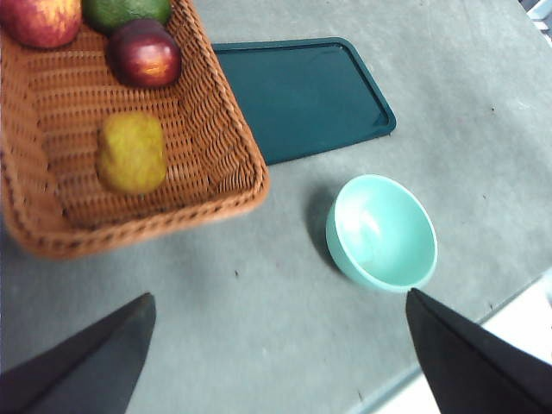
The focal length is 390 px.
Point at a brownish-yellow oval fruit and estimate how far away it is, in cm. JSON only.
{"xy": [131, 153], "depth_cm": 31.0}
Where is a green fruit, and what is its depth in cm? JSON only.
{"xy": [104, 15], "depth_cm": 37.1}
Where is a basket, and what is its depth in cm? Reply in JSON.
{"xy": [60, 92], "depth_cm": 35.7}
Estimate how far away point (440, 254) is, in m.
0.48
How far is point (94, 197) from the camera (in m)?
0.33
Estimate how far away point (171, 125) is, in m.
0.40
